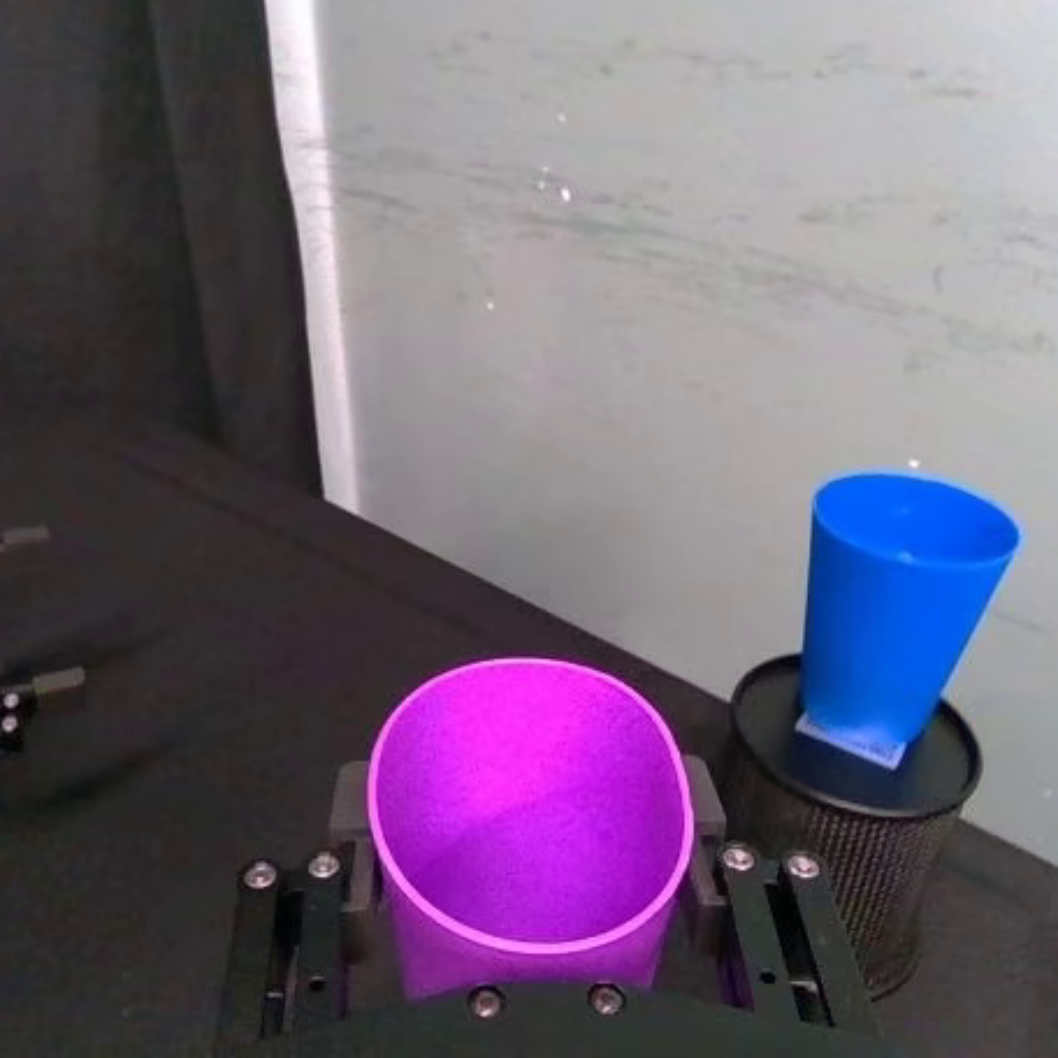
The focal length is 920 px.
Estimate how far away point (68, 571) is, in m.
0.595
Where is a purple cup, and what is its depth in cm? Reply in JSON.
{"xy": [532, 820], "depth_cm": 17.4}
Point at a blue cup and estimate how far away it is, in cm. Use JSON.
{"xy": [871, 571], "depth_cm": 28.2}
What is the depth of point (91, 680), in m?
0.498
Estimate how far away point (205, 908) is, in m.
0.372
